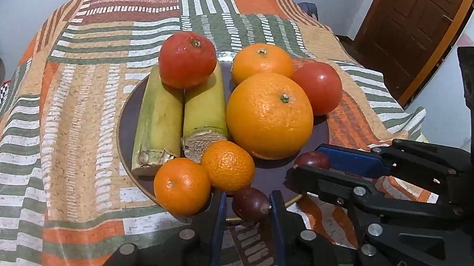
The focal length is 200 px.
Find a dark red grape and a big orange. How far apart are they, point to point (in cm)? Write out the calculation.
Dark red grape: at (251, 205), depth ≈ 11.0 cm
Big orange: at (269, 111), depth ≈ 12.9 cm
Difference in the image plane ≈ 5.7 cm
Depth difference = 12.9 - 11.0 = 1.9 cm
Straight-line distance = sqrt(difference in the image plane^2 + depth difference^2) = sqrt(5.7^2 + 1.9^2) = 6.0 cm
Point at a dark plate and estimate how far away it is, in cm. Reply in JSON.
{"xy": [269, 177], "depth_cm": 15.2}
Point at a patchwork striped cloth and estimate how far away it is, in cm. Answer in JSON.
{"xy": [234, 7], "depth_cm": 31.3}
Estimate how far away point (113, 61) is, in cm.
19.7
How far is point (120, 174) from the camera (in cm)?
13.4
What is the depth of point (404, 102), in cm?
94.7
